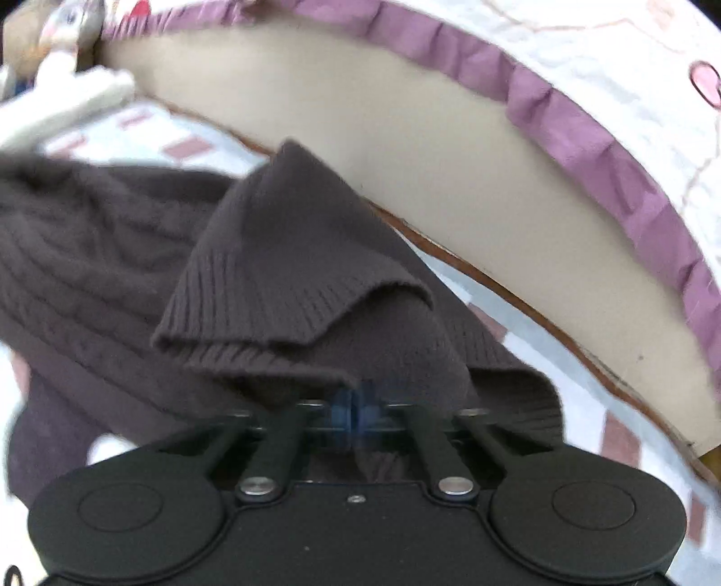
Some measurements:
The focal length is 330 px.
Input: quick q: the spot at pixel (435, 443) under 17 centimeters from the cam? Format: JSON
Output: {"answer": true}
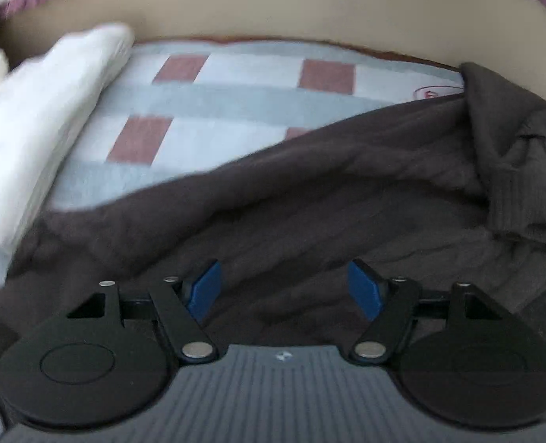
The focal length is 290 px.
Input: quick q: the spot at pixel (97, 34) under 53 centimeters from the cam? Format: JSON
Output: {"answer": true}
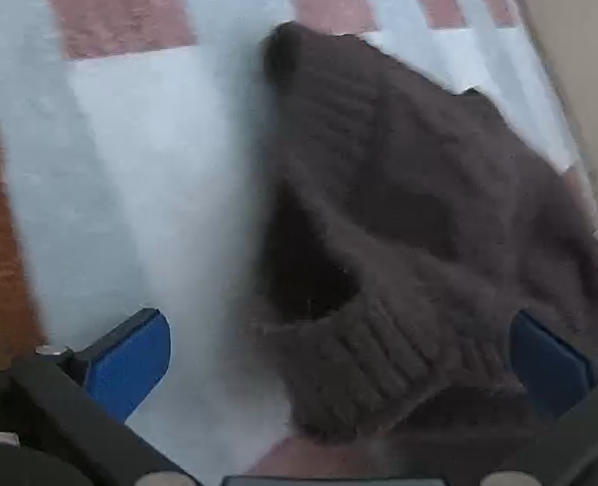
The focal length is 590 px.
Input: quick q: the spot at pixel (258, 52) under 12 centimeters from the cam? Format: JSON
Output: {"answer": false}
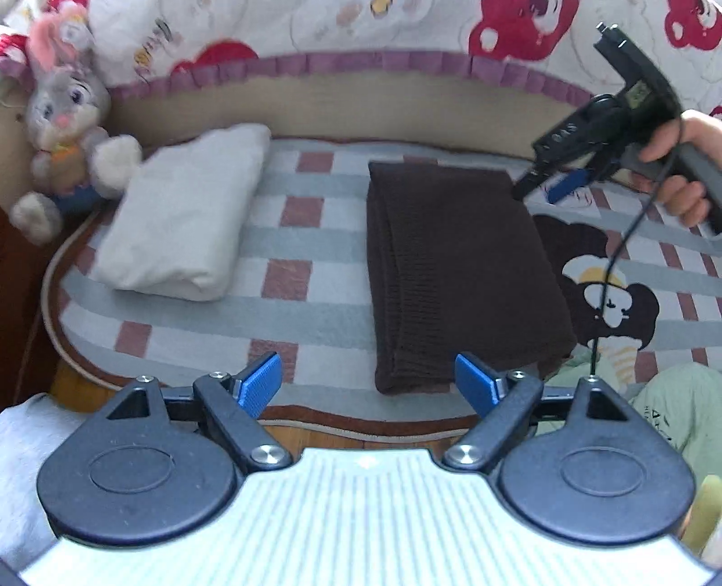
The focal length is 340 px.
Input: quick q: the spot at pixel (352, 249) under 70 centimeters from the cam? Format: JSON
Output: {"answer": true}
